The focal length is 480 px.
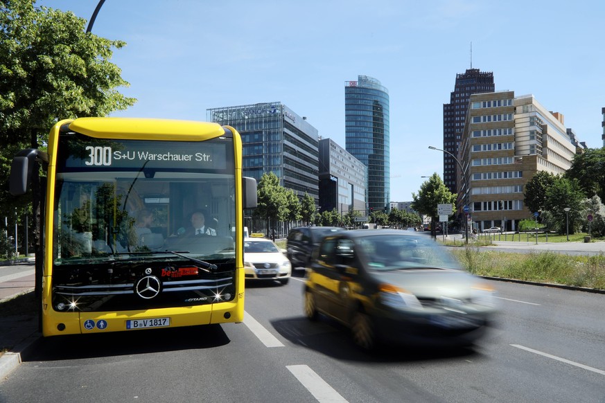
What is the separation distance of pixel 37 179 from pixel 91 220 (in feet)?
3.67

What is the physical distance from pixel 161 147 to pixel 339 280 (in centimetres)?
317

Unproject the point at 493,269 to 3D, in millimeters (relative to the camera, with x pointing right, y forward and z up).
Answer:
(6838, 17391, -2449)

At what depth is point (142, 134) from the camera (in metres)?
6.64

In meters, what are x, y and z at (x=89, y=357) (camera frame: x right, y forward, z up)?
(-2.77, 6.32, -2.04)

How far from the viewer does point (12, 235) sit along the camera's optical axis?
4838 cm

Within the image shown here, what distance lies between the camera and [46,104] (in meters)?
9.96

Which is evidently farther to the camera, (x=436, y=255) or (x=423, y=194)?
(x=423, y=194)

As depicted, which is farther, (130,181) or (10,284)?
(10,284)

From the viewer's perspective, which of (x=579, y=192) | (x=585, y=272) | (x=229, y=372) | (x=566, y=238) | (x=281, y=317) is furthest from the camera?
(x=579, y=192)

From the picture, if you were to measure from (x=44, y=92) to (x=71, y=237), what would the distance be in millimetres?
5456

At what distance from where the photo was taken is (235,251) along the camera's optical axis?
6.69 meters

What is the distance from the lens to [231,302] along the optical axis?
6.59 meters

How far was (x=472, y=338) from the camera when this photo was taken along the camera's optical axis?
5.87 m

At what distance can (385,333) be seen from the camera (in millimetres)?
5852

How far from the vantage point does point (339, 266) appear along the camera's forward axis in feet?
24.0

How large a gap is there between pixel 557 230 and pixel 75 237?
64284 mm

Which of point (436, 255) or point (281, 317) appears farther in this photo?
point (281, 317)

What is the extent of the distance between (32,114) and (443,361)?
919cm

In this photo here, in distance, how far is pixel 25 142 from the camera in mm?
11516

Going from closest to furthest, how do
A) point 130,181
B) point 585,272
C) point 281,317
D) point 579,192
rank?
point 130,181, point 281,317, point 585,272, point 579,192

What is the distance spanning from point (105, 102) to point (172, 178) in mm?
5938

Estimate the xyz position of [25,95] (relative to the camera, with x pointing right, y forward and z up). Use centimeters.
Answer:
(-578, 1013, 222)
